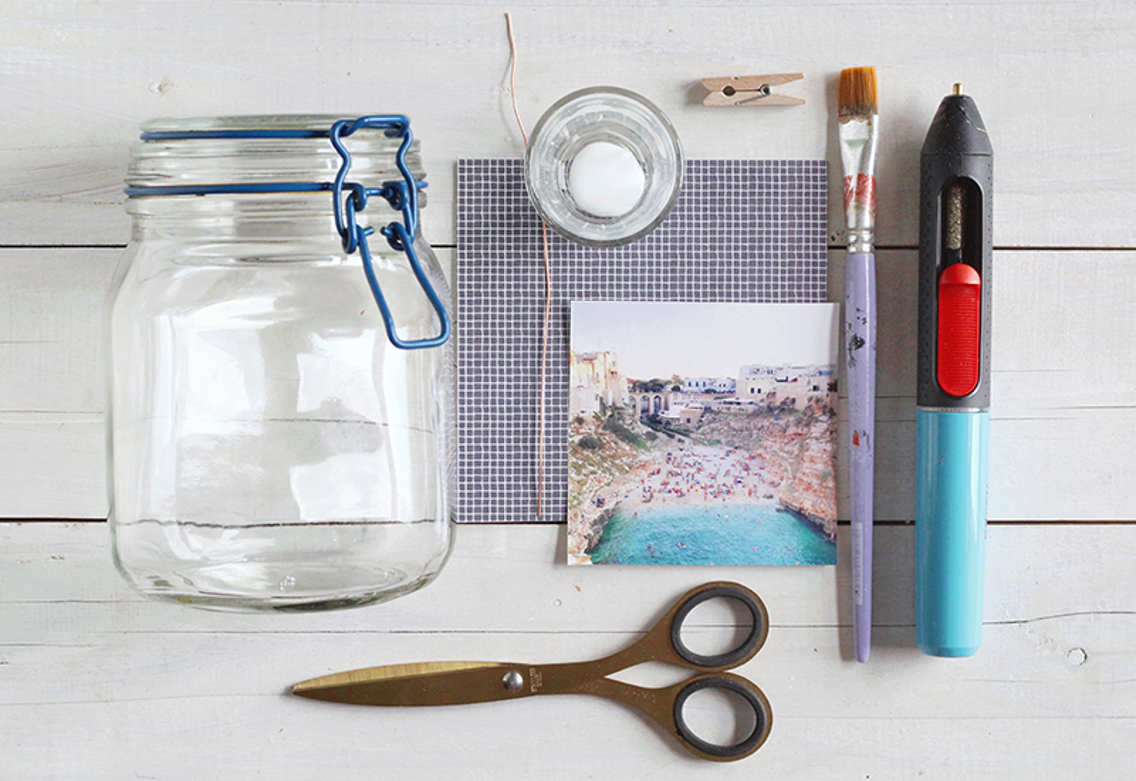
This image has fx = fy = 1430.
Operator: If I'm looking through this camera, how far away is the glass jar @ (277, 368)? Measure in mm. Digits only.
Robot: 465
Operator: So how far is the scissors @ (582, 676) from the glass jar @ (277, 368)? Measure in mm. Digits only.
Robot: 150
Operator: Kindly provide the distance between the surface at (124, 6) and the surface at (340, 313). Measure in mm. Digits only.
Robot: 139
